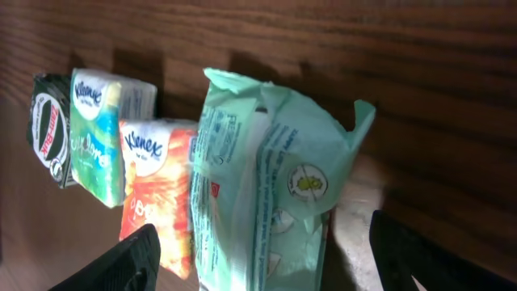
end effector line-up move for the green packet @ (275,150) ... Right 0.007 m and up 0.034 m.
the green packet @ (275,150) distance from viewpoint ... 0.085 m.
